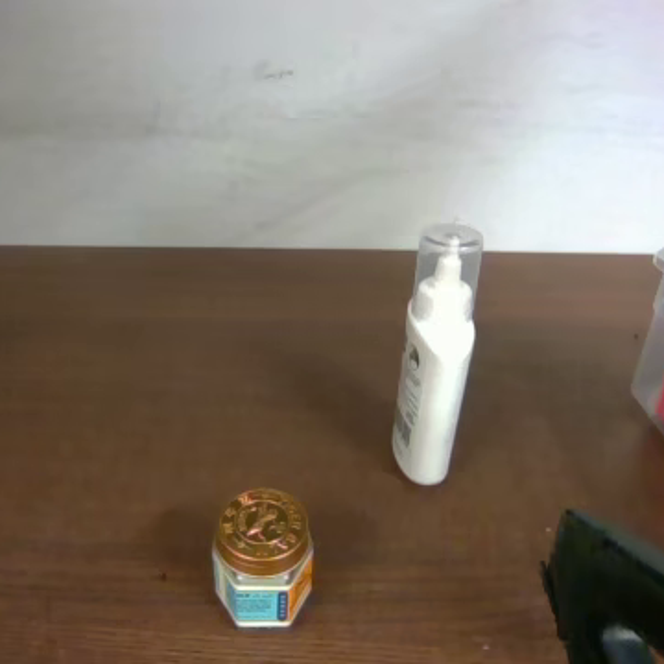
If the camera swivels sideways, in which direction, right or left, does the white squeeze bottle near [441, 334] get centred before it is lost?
right
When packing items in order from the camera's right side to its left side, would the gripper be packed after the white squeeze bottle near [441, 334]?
yes
